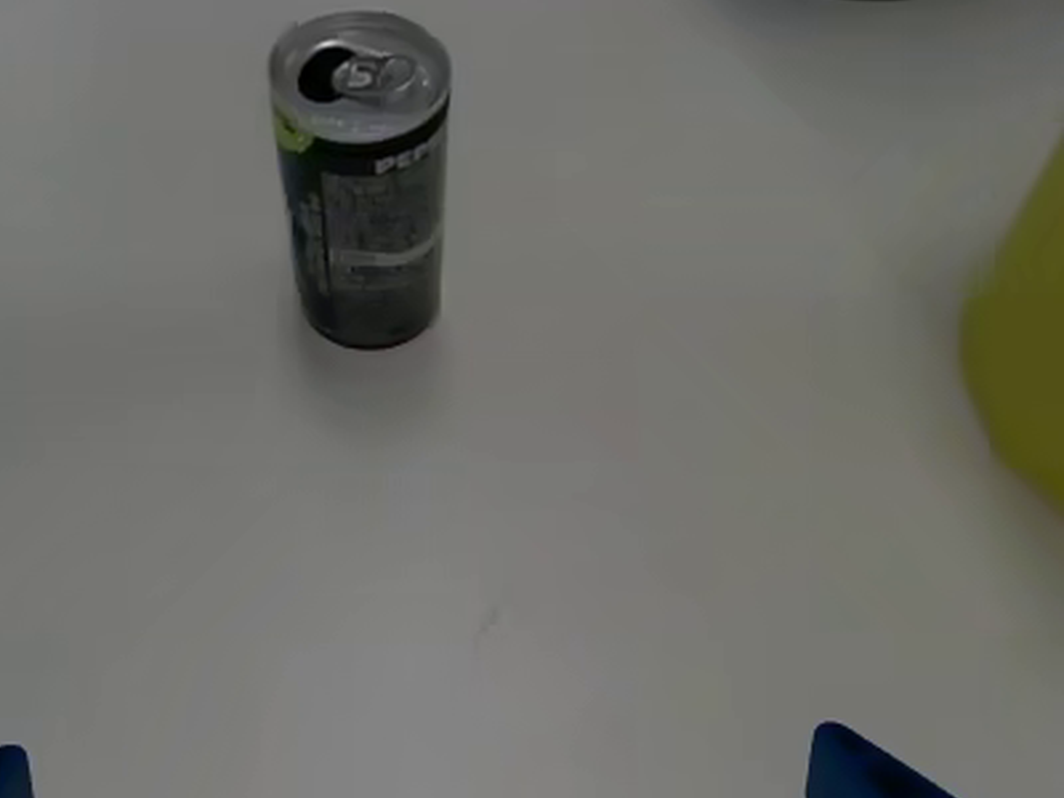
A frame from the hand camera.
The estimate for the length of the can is 0.109 metres.
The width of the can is 0.048 metres.
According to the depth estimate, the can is 0.294 metres from the camera.
